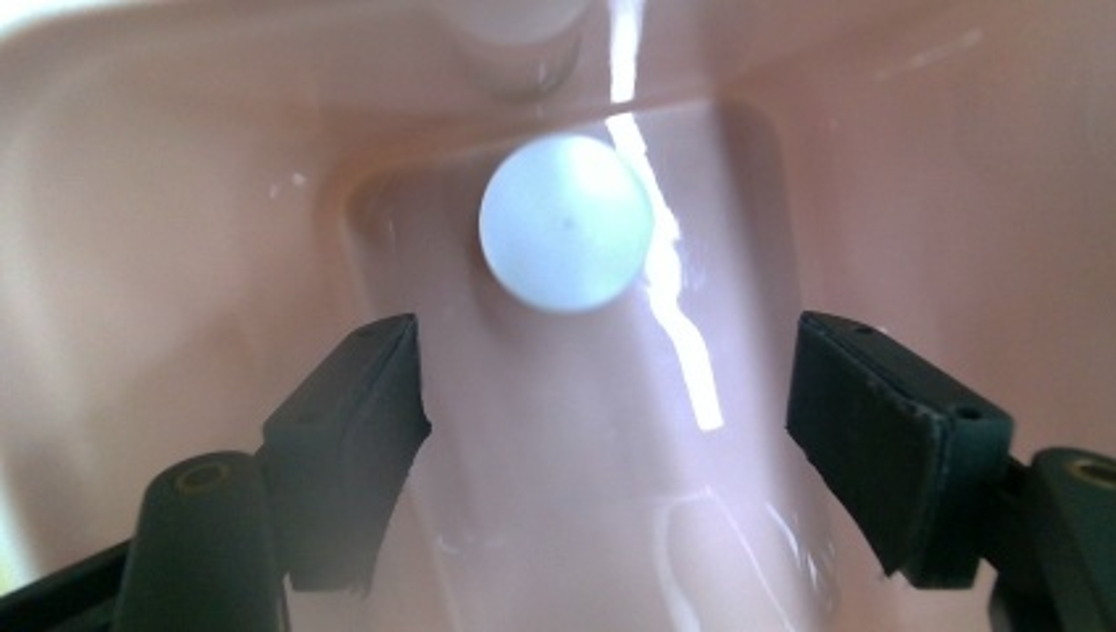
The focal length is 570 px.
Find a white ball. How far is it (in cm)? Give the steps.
Position in the image: (567, 217)
Edge pixels: (565, 135), (565, 312)
Span in the image = 312 - 135 = 177 px
Physical span: about 4.1 cm
Distance = focal length * physical span / span in the image = 570 * 4.1 / 177 = 13.2 cm
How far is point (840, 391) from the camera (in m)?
0.09
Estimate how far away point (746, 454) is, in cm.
20.2
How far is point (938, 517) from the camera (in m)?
0.07
